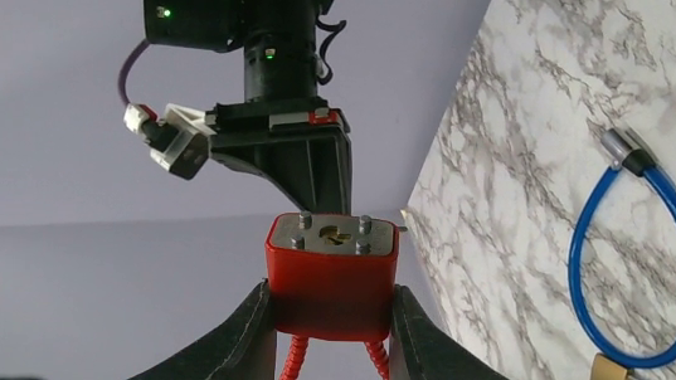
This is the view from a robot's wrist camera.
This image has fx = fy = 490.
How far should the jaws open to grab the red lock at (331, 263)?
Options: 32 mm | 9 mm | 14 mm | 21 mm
32 mm

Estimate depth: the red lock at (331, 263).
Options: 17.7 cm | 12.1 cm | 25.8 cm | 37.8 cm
12.1 cm

